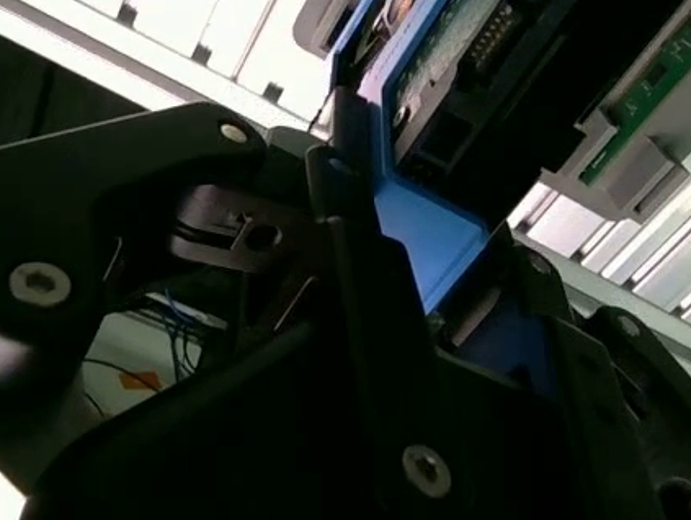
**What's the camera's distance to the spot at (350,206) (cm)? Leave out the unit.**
10.6

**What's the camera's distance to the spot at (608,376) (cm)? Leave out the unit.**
9.6

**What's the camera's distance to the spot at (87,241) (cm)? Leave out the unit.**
7.6

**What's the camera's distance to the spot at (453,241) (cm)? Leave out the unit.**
12.7

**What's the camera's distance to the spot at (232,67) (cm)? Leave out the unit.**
31.8

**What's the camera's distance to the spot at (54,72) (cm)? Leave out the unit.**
116.4

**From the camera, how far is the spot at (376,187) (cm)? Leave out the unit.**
12.2

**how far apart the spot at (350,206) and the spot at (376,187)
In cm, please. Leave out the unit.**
1.7

